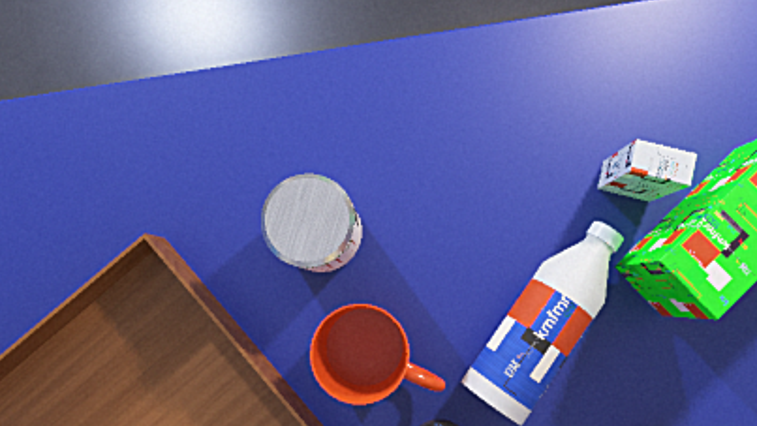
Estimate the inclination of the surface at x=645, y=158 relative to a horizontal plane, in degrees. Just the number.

1

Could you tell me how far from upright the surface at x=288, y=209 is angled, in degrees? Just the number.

90

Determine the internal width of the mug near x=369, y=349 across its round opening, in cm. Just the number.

7.6

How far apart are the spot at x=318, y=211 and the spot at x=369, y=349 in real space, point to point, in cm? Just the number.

16.1

